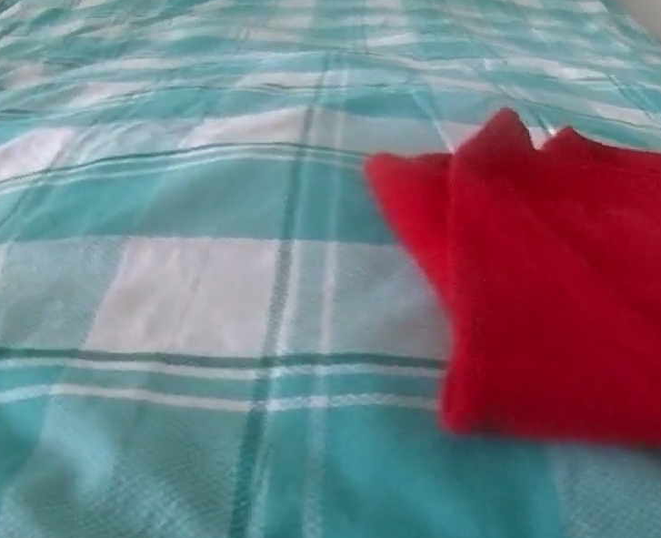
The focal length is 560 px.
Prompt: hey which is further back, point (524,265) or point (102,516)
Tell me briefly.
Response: Measured from the camera, the farther of point (524,265) and point (102,516) is point (524,265).

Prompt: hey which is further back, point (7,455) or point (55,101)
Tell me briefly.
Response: Measured from the camera, the farther of point (7,455) and point (55,101) is point (55,101).

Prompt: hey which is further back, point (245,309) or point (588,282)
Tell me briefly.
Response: Measured from the camera, the farther of point (245,309) and point (588,282) is point (245,309).

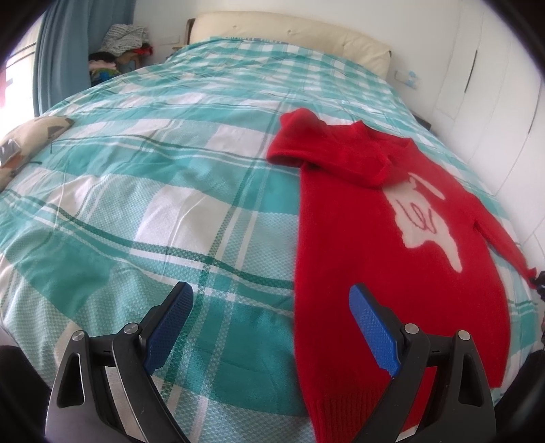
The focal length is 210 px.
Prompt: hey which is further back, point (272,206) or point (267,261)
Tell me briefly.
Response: Measured from the camera, the farther of point (272,206) and point (267,261) is point (272,206).

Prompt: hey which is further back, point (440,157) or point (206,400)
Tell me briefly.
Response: Measured from the camera, the farther of point (440,157) and point (206,400) is point (440,157).

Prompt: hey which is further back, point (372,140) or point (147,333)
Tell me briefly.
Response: Measured from the camera, the farther of point (372,140) and point (147,333) is point (372,140).

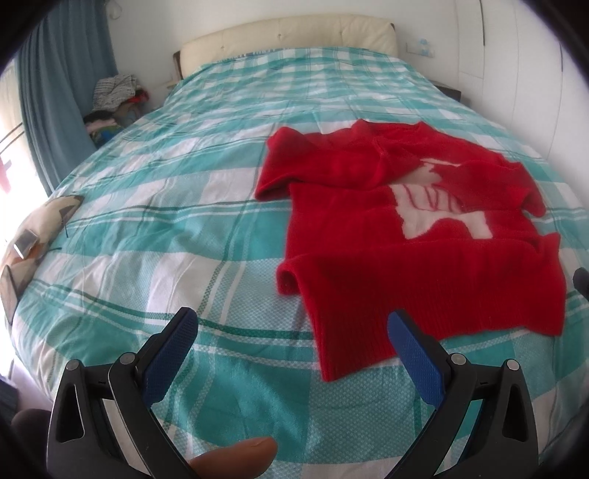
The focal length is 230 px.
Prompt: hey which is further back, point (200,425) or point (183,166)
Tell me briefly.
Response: Measured from the camera, the farther of point (200,425) and point (183,166) is point (183,166).

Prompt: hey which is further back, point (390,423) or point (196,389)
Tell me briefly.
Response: Measured from the camera, the farther of point (390,423) and point (196,389) is point (196,389).

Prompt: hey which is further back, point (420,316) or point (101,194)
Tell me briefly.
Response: Measured from the camera, the farther of point (420,316) and point (101,194) is point (101,194).

